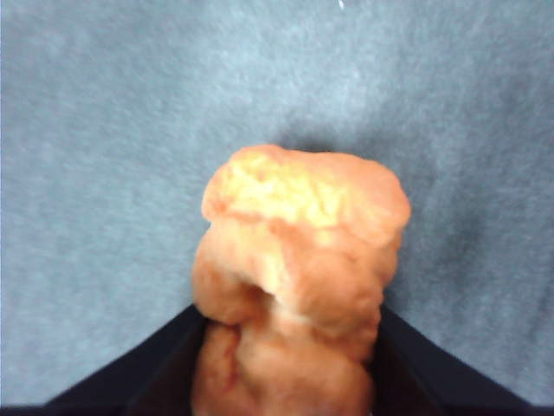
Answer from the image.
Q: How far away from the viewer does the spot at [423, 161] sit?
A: about 13.0 cm
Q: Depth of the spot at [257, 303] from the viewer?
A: about 8.8 cm
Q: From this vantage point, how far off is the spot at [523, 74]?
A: about 12.8 cm
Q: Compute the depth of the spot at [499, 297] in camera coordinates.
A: about 12.3 cm
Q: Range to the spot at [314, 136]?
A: about 13.7 cm
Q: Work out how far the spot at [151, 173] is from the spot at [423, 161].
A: about 9.8 cm
